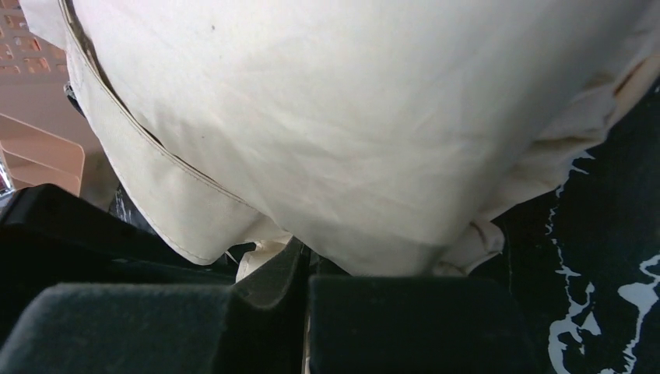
How far back from the lens is pixel (527, 90)?
[a] 0.010 meters [b] 0.018 meters [c] 0.065 meters [d] 0.034 meters
c
How far back from the lens is pixel (366, 61)?
[a] 0.017 meters [b] 0.071 meters [c] 0.035 meters [d] 0.144 meters
b
How far back from the lens is pixel (503, 310)?
[a] 0.032 meters [b] 0.015 meters
a
How far back from the lens is pixel (641, 58)?
[a] 0.068 meters [b] 0.032 meters [c] 0.014 meters
a
How far back from the lens is pixel (262, 82)?
[a] 0.046 meters [b] 0.086 meters [c] 0.025 meters [d] 0.161 meters
b
How far back from the lens is pixel (633, 191)?
[a] 0.172 meters [b] 0.378 meters [c] 0.079 meters [d] 0.828 meters
c
Depth of pixel (467, 170) from the viewer?
[a] 0.029 meters [b] 0.047 meters [c] 0.119 meters [d] 0.074 meters
d
